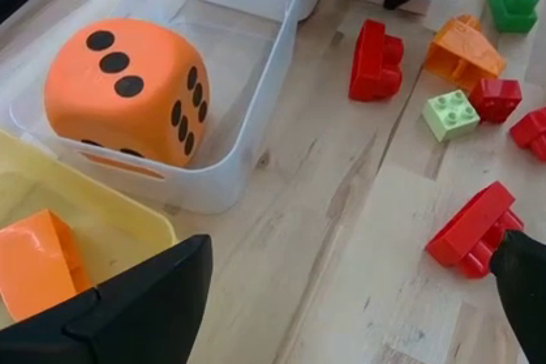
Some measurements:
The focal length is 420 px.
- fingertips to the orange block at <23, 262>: 234 mm.
